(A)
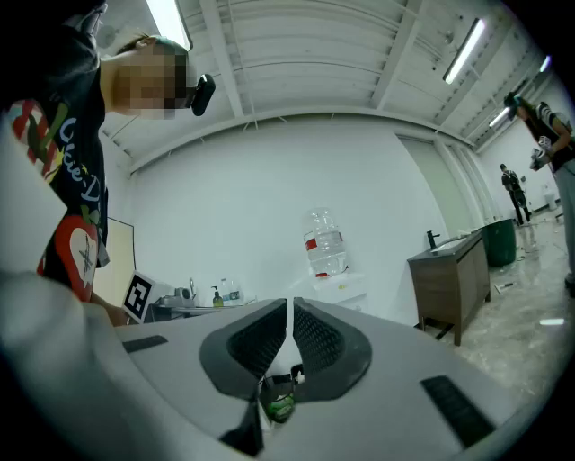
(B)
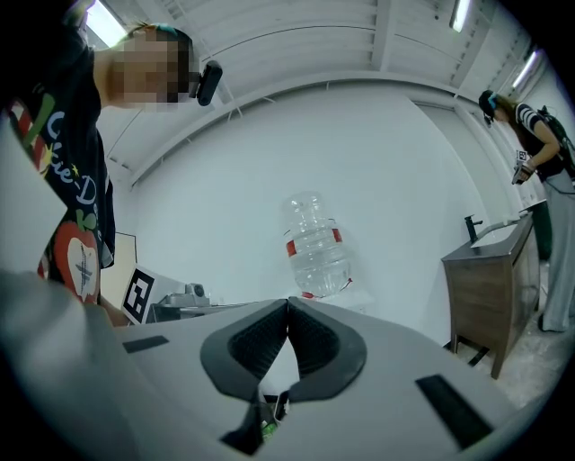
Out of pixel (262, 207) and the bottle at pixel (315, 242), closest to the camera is the bottle at pixel (315, 242).
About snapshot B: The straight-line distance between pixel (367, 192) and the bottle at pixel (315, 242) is two feet.
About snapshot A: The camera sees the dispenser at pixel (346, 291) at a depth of two feet.
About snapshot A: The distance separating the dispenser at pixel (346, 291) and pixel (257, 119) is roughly seven feet.
